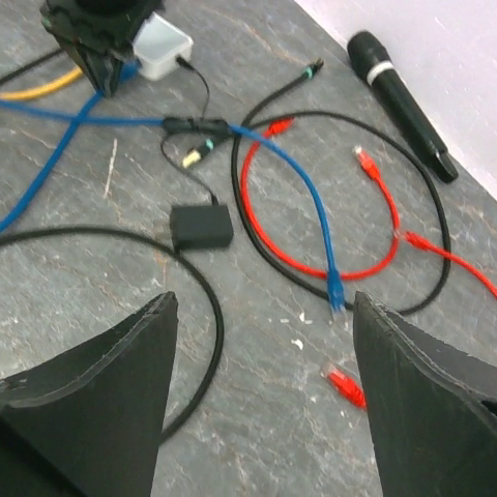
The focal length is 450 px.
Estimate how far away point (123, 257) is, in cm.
36.7
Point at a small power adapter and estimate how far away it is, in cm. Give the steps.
Location: (202, 232)
Endpoints: (170, 228), (232, 225)
Size in pixels = √((232 − 170)² + (228 − 225)²) = 62 px
True size ≈ 5.3 cm
Depth = focal length × true size ÷ size in pixels = 450 × 5.3 ÷ 62 = 38.5 cm
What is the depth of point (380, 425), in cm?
11.2
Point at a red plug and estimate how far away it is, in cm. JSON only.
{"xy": [343, 382], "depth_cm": 36.3}
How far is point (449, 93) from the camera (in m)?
0.563
